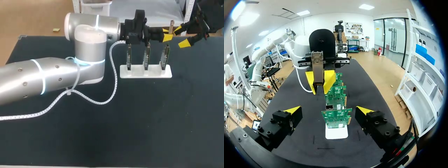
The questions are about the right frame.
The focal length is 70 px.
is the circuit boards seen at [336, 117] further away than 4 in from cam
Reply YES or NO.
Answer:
YES
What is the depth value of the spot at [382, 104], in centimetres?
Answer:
28.3 cm
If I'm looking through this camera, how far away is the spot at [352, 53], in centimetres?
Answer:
339.4 cm
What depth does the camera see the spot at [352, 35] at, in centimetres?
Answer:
324.4 cm
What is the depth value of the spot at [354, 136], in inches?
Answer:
7.7 in
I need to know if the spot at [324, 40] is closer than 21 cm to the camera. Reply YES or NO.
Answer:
YES
